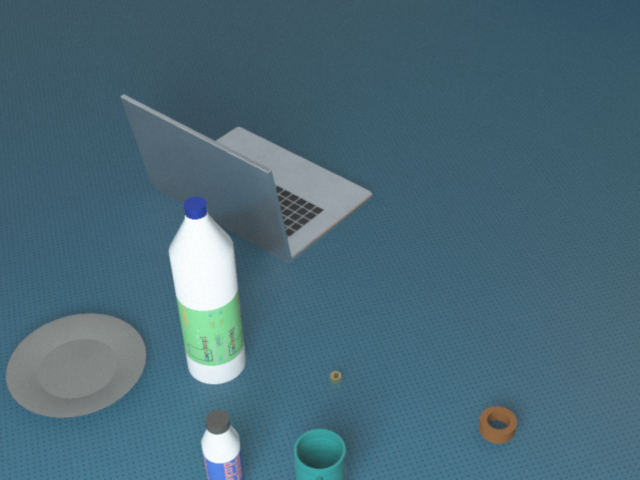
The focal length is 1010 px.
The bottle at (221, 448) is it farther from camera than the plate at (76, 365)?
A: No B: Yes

A

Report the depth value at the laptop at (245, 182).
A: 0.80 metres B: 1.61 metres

B

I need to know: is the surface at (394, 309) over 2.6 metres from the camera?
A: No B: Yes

A

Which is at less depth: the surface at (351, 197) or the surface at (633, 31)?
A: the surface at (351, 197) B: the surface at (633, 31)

A

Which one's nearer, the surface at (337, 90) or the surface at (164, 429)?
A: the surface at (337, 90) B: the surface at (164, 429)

B

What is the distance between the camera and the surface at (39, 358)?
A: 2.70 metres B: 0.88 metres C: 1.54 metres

C

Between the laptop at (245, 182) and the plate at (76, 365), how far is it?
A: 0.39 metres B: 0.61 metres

A

